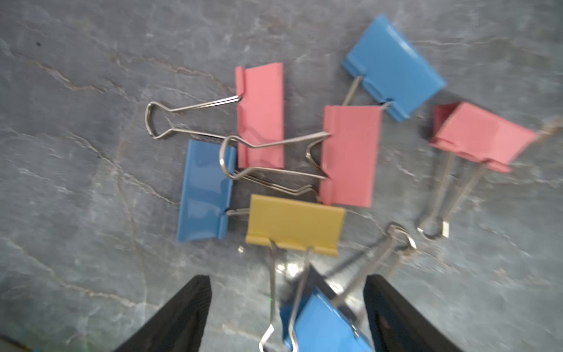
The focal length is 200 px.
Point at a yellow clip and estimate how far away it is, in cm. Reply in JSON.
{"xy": [302, 225], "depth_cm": 10.8}
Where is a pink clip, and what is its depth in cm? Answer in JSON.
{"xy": [472, 132], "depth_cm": 11.7}
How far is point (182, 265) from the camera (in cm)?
12.5
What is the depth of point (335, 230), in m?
0.108
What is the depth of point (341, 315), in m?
0.120
